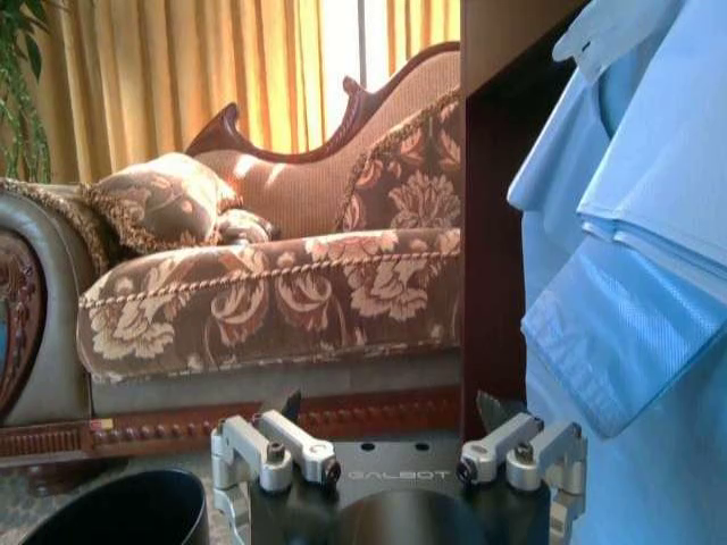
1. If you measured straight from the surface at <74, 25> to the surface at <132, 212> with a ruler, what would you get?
1.87 metres
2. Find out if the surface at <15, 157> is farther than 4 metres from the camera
no
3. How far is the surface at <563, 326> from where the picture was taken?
0.21 metres
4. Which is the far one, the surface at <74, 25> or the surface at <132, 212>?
the surface at <74, 25>
